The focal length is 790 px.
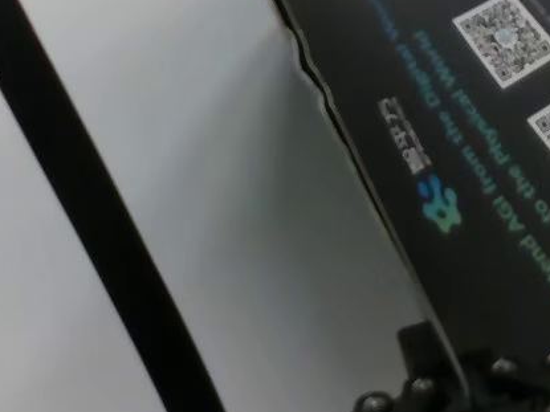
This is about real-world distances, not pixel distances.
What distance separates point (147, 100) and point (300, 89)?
0.050m

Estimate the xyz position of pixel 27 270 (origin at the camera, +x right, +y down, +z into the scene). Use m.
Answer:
(-0.063, 0.017, 0.202)

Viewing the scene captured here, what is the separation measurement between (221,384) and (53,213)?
0.065 meters

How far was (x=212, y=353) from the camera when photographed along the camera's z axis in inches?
8.66

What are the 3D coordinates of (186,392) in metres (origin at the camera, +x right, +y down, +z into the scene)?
(-0.024, 0.050, 0.216)

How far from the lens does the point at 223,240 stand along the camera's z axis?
0.226m

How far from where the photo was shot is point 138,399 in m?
0.210

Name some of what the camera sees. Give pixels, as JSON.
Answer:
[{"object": "poster", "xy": [485, 111]}]

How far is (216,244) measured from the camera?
8.85 inches

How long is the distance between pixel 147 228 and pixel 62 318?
3.3cm

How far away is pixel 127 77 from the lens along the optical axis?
0.222 meters

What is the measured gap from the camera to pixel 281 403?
226mm

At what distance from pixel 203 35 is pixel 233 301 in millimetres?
79

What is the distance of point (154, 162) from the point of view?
8.71 inches

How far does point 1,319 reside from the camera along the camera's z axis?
0.198m
